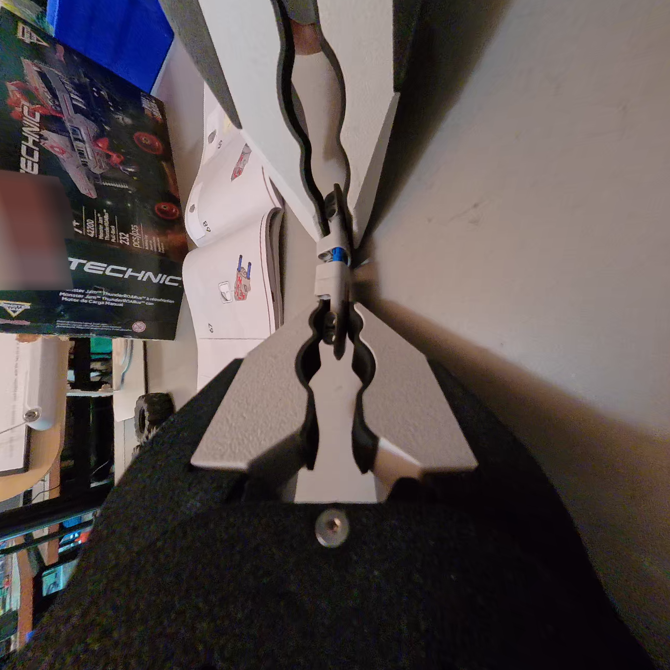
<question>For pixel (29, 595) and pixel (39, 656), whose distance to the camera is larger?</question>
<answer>pixel (29, 595)</answer>
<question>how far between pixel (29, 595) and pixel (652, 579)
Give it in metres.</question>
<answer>1.79</answer>
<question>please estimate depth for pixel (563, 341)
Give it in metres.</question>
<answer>0.10</answer>
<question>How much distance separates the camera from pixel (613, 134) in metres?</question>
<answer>0.09</answer>
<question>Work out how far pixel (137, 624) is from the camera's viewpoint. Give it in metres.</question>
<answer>0.04</answer>
